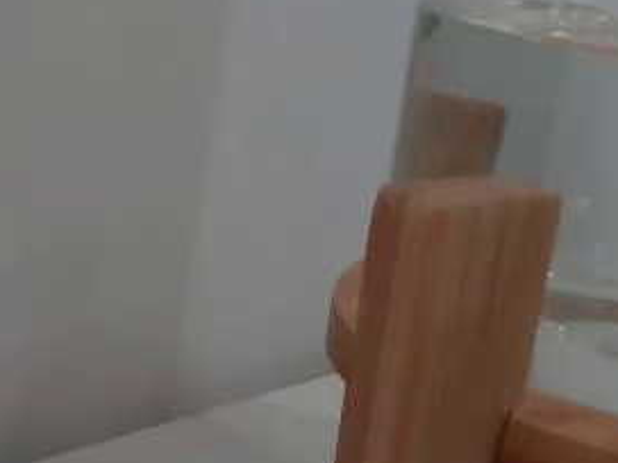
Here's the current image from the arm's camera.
(1) Estimate, in the real 3D scene, the distance from the surface at (96, 243) to the surface at (194, 352).
Solution: 0.076 m
(2) Estimate the camera's range to the surface at (387, 391).
Solution: 0.221 m
(3) how far between the surface at (128, 35) and the surface at (210, 7)
Solution: 0.037 m
(4) distance from the surface at (385, 411) to the surface at (101, 402)?
Solution: 0.259 m
(5) At what distance from the camera does the surface at (96, 243) appear?
Solution: 0.440 m
(6) I'm trying to figure out how much farther back the surface at (194, 352) is than the surface at (385, 411). Any idea?
Solution: 0.278 m
(7) How far back from the lens is the surface at (128, 35)?
Solution: 0.423 m
